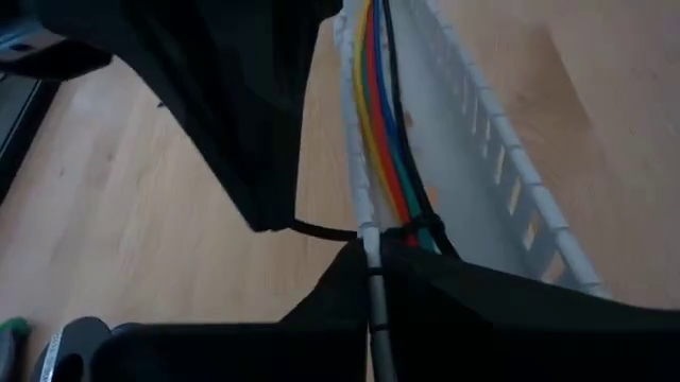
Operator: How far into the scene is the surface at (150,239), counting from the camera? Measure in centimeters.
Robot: about 27.5cm
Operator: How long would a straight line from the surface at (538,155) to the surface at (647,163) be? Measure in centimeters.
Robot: about 4.8cm
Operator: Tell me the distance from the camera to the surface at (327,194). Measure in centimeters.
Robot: about 23.1cm
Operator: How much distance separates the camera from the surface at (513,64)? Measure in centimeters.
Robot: about 22.5cm
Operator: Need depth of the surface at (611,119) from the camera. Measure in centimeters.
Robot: about 18.7cm
